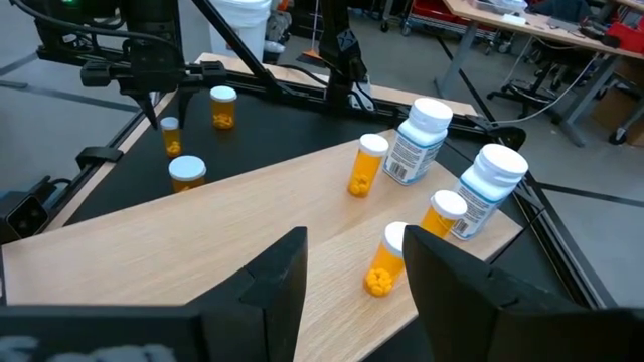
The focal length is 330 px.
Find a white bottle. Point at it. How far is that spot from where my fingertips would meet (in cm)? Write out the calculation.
Where the fingertips would meet: pixel (355, 237), depth ≈ 10.9 cm
White bottle: pixel (421, 134), depth ≈ 31.6 cm
Ahead = object depth − fingertip depth = 31.6 − 10.9 = 20.7 cm
Right of the fingertips ≈ 8.4 cm
Down from the fingertips ≈ -6.5 cm
Distance = √(ahead² + right² + down²) = √(20.7² + 8.4² + (-6.5)²) = 23.3 cm
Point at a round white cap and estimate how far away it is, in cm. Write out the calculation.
Location: (186, 167)
Edges: (169, 168), (205, 168)
Size in the image = 205 − 169 = 36 px
Real size ≈ 4.5 cm
Depth = focal length × real size ÷ size in the image = 330 × 4.5 ÷ 36 = 41.2 cm
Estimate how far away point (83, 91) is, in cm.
211.5
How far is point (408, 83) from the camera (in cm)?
301.9
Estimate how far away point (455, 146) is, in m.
0.722
